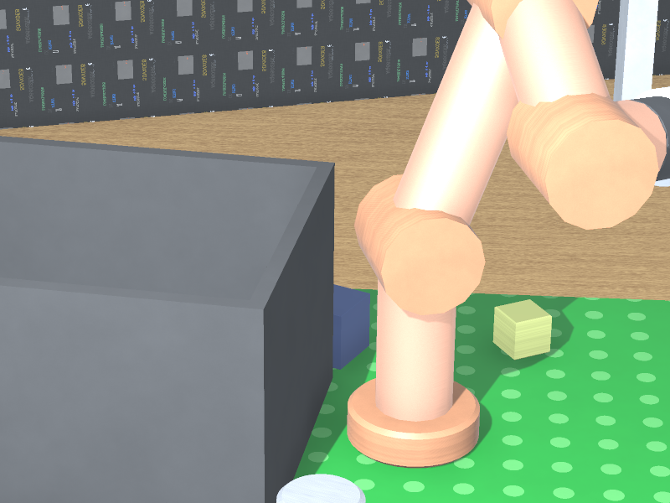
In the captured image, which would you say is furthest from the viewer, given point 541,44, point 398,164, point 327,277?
point 398,164

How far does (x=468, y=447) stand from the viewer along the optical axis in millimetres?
1780

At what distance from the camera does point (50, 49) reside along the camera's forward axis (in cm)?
494.6

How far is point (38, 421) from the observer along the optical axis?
5.356 ft

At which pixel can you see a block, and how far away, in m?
(522,329), 1.937 m

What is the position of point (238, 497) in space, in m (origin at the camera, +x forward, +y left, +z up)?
(1.628, 0.078, -0.197)

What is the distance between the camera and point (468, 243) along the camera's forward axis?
1690 mm

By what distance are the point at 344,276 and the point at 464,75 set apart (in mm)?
2614

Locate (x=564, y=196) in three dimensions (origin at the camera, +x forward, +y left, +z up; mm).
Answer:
(1524, -173, 41)

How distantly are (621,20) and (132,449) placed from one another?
11.391 feet

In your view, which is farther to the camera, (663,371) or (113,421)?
(663,371)

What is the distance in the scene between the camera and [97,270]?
6.216 feet

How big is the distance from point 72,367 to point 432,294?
31.1 cm

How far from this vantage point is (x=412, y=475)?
5.756 feet

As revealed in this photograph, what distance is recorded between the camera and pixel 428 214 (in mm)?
1683

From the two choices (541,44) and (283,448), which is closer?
(541,44)

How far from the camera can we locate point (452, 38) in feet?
17.066

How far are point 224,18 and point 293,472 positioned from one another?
3377 millimetres
